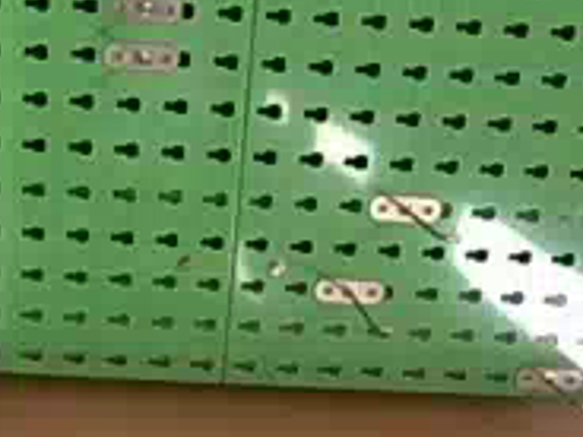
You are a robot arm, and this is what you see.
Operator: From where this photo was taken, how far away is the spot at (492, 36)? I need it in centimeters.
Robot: 78.6
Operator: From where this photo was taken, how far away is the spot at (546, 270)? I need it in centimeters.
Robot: 88.3
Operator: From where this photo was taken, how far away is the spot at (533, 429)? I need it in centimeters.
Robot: 91.7
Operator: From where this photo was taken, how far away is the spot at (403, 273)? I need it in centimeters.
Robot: 85.3
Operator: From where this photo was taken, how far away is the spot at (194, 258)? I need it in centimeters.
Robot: 80.0
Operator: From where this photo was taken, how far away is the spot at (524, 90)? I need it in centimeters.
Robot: 81.1
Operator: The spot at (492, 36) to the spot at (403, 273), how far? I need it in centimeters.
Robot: 28.3
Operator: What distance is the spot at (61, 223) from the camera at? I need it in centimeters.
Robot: 75.5
